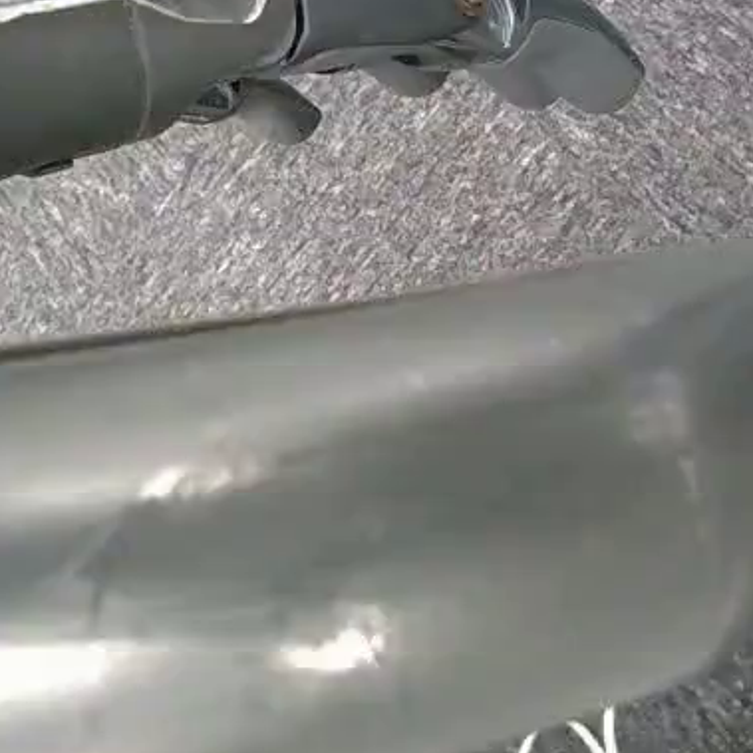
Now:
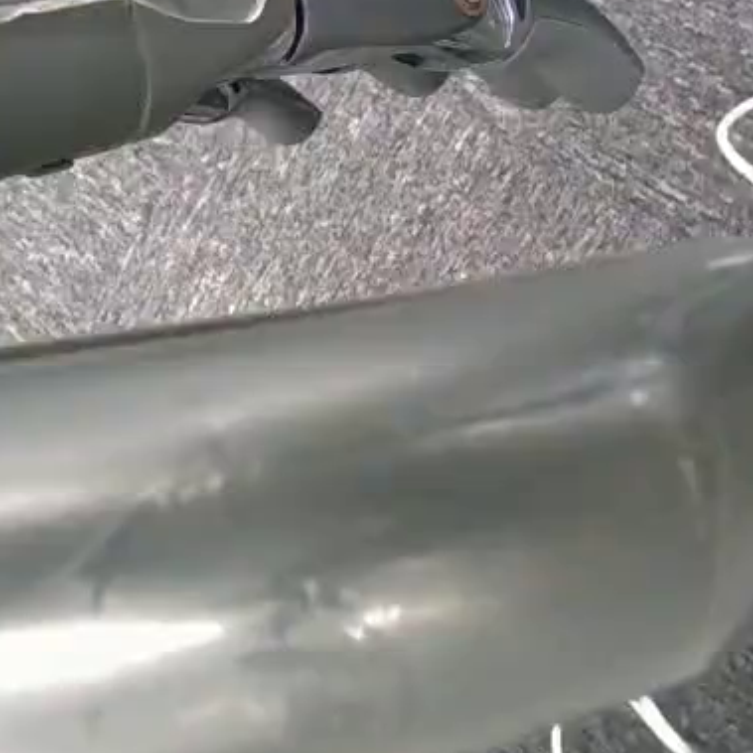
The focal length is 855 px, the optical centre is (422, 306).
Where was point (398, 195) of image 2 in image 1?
[453, 200]
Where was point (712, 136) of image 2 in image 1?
out of view
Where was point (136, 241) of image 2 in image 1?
[174, 190]
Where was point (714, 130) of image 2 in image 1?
out of view
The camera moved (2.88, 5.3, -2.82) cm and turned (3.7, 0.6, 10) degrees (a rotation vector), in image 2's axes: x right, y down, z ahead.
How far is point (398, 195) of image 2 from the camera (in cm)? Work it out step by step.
Same point in image 1: (453, 200)
Lens distortion: small
Without the rotation = (453, 200) rotated by (-3.7, -0.6, -10) degrees = (430, 252)
Parallax in y = 252 - 195 = 57 px
Pixels from centre = 252 - 306 = -54 px
Depth = (focal length * move down - pixels from centre * move ahead) / parallax = (855 * 5.3 - (-54) * (-2.82)) / 57 = (4531.5 - 152.28) / 57 = 4379.22 / 57 = 76.8 cm
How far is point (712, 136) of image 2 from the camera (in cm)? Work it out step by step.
Same point in image 1: out of view, so can't triangulate
Estimated depth: about 66.8 cm
